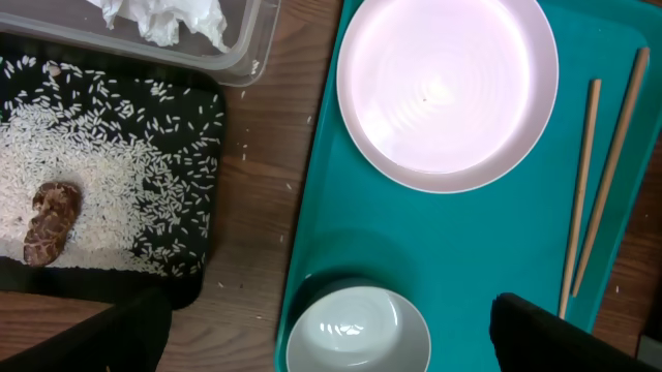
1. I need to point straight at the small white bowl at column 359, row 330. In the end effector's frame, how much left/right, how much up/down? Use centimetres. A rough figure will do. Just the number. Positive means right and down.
[3, 19]
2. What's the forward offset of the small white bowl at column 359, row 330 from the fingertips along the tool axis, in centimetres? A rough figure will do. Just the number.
16
